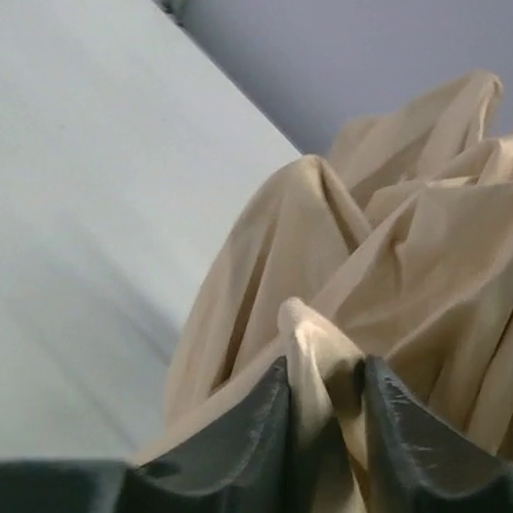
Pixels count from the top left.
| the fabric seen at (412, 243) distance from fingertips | 5 cm. |
